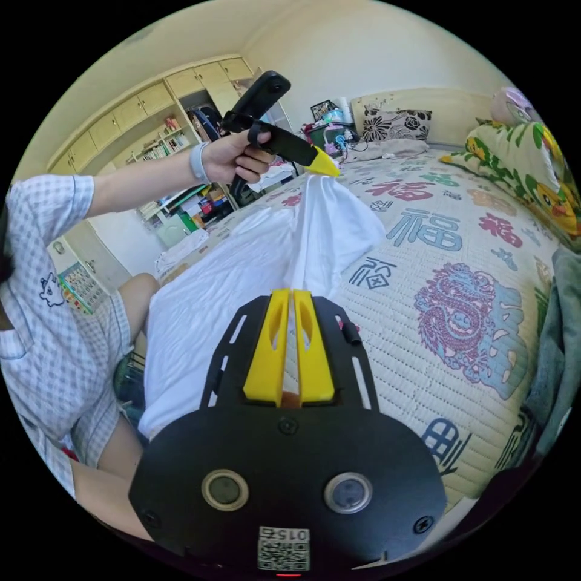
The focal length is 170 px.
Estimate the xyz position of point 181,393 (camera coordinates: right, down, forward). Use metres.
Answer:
(-0.171, 0.158, 0.211)

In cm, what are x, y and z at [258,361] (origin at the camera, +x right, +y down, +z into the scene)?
(-1.4, 2.9, 7.1)

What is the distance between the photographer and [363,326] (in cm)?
18.1

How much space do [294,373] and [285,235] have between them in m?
0.32

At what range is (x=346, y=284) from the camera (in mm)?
233

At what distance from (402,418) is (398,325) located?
0.10 meters

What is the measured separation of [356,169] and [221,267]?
33.97 inches

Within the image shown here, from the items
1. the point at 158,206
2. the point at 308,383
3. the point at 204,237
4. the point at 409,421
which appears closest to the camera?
the point at 308,383

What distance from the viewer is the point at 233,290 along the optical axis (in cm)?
33.2

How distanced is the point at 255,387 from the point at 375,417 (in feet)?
0.15

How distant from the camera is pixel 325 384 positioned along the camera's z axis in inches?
2.42

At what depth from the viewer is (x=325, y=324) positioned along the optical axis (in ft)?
0.29

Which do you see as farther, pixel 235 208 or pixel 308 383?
pixel 235 208

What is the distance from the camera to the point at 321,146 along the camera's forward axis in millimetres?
1439

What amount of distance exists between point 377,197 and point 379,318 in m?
0.39

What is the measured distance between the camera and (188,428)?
39 millimetres

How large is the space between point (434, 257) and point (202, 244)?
831 millimetres

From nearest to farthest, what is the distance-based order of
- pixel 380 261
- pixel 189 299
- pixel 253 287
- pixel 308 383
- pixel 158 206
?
pixel 308 383, pixel 380 261, pixel 253 287, pixel 189 299, pixel 158 206

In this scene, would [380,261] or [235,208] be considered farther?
[235,208]

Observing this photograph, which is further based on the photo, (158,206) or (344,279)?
(158,206)

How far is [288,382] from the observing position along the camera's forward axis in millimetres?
176

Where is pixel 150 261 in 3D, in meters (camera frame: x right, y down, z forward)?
(-2.384, -0.561, 2.335)

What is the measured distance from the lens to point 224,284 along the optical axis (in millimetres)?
360
